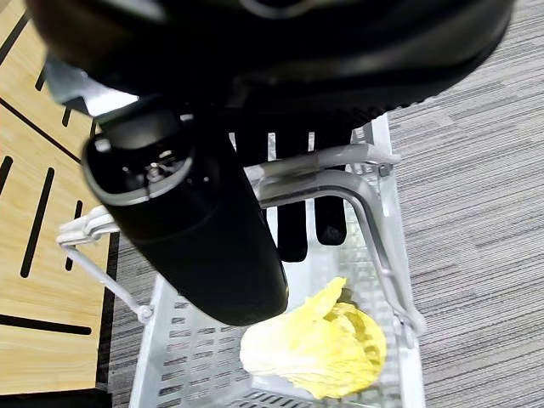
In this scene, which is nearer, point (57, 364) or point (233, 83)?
point (233, 83)

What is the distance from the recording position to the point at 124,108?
55mm

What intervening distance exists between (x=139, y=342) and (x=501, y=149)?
3.550 feet

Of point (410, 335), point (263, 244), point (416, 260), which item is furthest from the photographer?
point (416, 260)

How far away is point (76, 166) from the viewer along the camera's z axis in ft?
2.470

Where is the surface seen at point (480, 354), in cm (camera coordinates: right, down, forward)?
(40.5, 27.3, 48.8)

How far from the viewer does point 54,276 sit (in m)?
0.560

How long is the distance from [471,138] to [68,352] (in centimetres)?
113.1

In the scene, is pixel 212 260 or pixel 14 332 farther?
pixel 14 332

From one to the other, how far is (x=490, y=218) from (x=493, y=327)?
0.829 feet

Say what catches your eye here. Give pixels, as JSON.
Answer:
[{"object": "yellow cabbage", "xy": [318, 344]}]

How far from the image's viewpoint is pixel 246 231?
0.068m

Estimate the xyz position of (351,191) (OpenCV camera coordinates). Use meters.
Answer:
(0.028, -0.007, 0.089)

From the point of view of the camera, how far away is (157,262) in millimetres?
65

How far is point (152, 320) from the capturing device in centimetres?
25.5

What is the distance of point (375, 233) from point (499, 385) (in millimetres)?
605

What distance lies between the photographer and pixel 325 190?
3.49 inches

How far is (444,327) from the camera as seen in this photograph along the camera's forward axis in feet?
1.716
